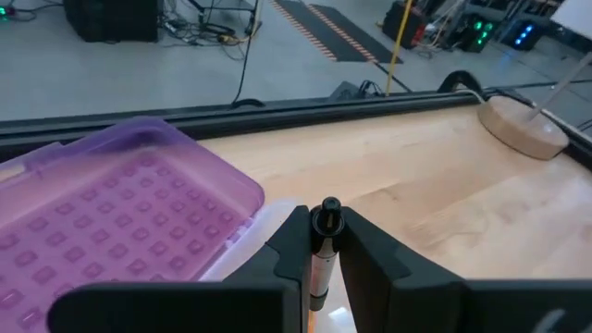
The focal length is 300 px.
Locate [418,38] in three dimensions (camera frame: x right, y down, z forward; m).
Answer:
(1.457, -1.590, 3.611)

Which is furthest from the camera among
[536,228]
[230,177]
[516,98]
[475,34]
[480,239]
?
[475,34]

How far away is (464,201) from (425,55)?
13.071 ft

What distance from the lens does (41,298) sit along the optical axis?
163 mm

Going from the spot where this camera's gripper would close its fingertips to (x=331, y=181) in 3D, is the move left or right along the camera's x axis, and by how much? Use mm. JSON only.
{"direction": "right", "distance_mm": 24}

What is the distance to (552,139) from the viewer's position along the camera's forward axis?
1.585ft

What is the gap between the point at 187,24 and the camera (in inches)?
94.34

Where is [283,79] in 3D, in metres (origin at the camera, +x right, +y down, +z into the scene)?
(-0.114, -0.691, 2.292)

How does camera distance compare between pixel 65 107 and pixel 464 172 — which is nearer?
pixel 464 172

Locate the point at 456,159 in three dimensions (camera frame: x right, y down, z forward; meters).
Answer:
(0.219, -0.014, 0.413)

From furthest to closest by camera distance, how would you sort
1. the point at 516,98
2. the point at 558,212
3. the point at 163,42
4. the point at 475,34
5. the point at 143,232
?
1. the point at 475,34
2. the point at 163,42
3. the point at 516,98
4. the point at 558,212
5. the point at 143,232

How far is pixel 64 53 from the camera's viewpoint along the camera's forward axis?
67.81 inches

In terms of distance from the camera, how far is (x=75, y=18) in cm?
185.2

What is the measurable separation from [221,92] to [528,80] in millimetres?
4452

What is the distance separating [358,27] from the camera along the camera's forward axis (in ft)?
12.33

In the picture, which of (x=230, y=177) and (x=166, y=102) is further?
(x=166, y=102)

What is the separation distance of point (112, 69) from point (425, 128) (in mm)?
1894

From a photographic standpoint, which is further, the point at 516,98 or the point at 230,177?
the point at 516,98

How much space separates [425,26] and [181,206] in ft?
13.22

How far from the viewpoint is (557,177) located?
462 mm

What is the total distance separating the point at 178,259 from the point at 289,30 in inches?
125.79

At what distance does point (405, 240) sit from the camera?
0.28m

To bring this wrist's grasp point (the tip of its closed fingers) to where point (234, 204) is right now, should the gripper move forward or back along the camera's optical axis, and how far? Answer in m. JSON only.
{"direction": "forward", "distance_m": 0.137}

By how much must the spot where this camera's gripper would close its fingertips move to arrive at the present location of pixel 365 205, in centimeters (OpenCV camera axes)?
(5.6, 1.7, 18.7)

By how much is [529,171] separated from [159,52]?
219.2cm

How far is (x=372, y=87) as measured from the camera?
1.13 meters

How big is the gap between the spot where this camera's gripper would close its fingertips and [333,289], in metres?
0.13
